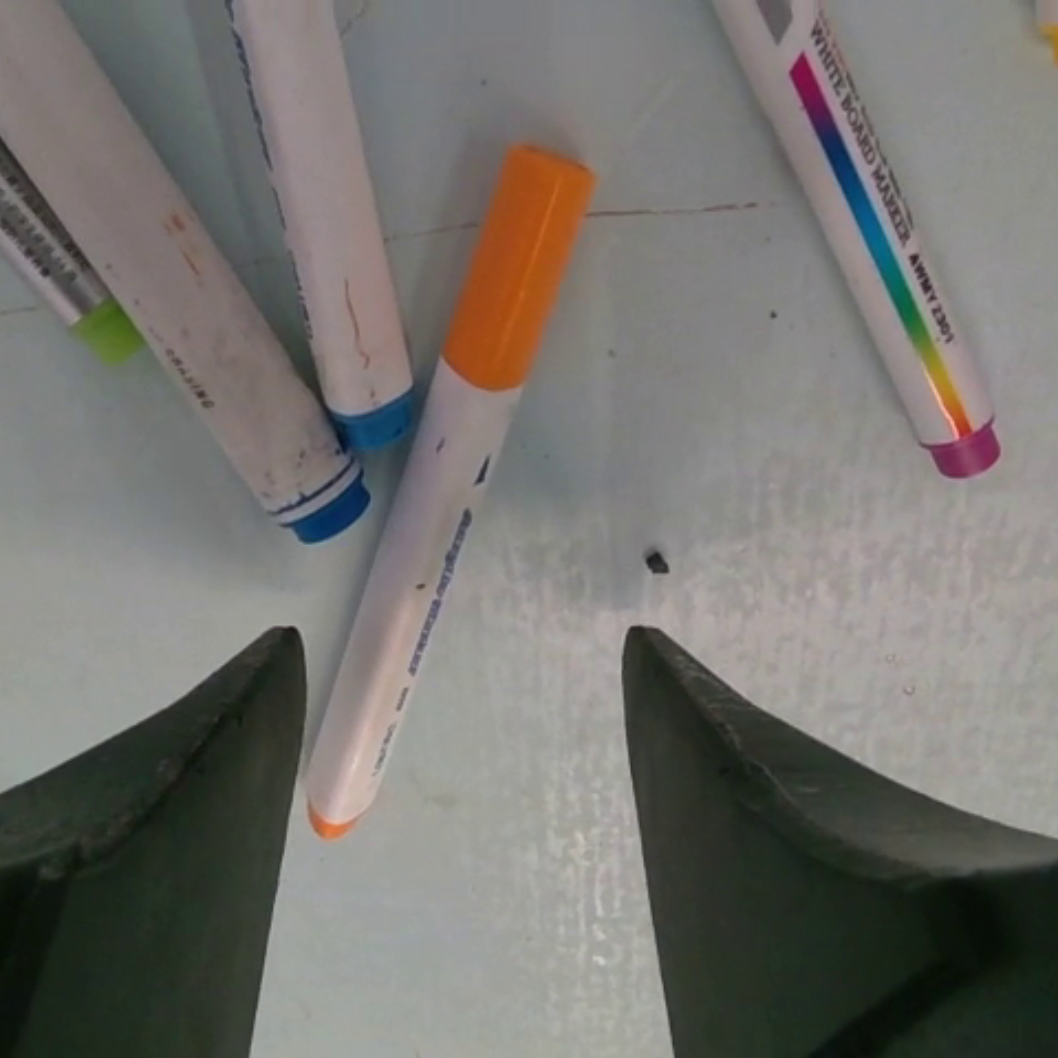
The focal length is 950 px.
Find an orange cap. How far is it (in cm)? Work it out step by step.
Location: (545, 186)
Opposite edges: (478, 387), (555, 155)
Size in pixels = sqrt((555 - 478)**2 + (387 - 155)**2) = 244 px
Real size ~ 3.1 cm
Distance = focal length * real size / size in pixels = 950 * 3.1 / 244 = 12.1 cm
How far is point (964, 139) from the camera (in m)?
0.122
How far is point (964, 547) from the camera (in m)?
0.151
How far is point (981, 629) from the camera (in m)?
0.159
